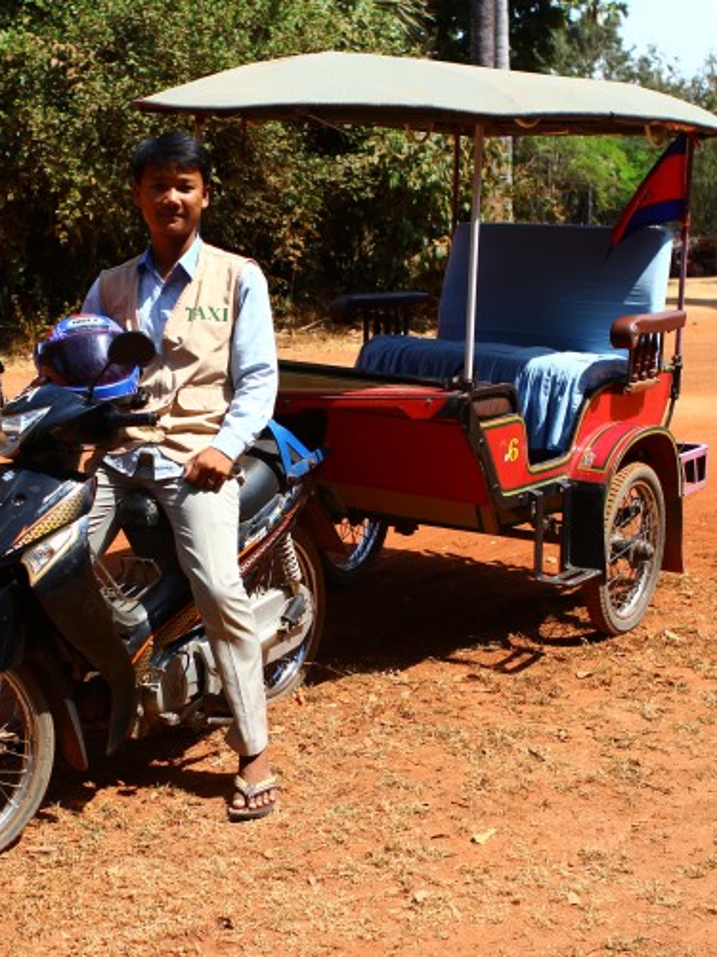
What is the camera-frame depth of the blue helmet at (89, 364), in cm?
471.9
